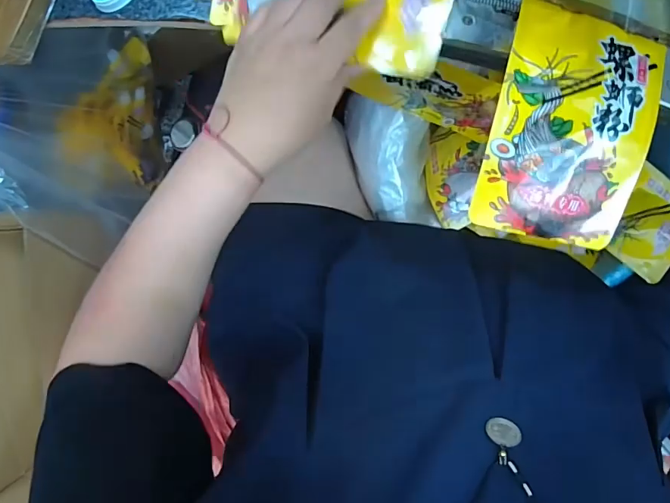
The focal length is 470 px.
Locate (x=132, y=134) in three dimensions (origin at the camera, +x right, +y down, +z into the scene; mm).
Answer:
(-382, -211, 791)

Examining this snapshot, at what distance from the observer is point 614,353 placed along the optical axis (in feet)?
1.170

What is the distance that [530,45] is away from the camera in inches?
10.77

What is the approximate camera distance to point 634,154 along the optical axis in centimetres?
27.7

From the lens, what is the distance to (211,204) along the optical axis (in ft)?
1.010

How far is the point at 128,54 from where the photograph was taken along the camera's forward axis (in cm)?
75.1

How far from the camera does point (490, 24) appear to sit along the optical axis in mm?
326

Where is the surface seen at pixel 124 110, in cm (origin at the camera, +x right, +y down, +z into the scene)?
(-38.9, -24.7, 75.8)

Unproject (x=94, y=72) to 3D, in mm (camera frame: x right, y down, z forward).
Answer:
(-447, -313, 720)

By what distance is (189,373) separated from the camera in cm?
64.8

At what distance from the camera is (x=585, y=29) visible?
268mm

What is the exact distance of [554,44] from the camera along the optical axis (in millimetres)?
272
